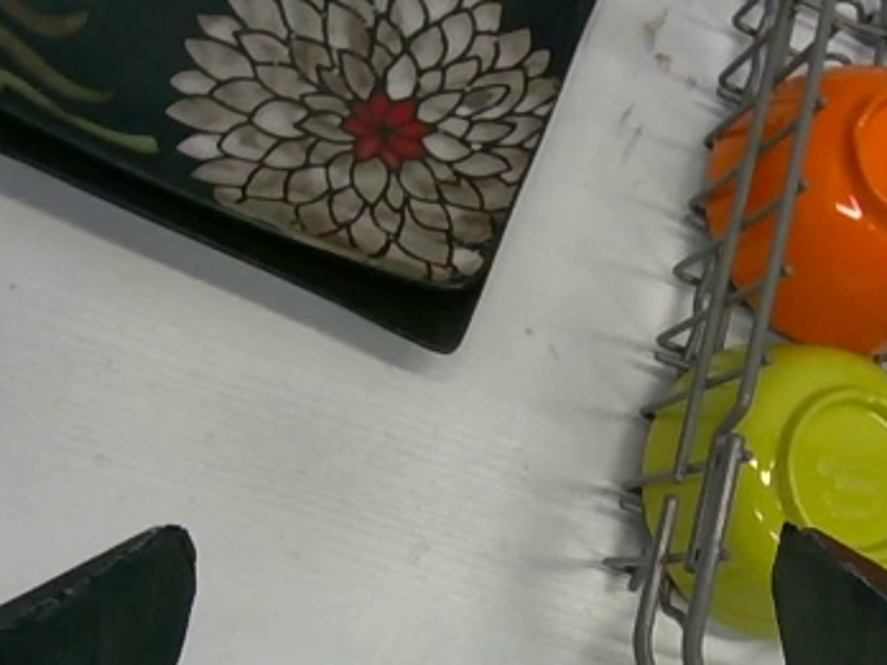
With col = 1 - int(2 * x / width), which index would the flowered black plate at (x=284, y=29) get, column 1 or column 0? column 1
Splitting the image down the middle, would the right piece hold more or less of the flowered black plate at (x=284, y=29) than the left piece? less
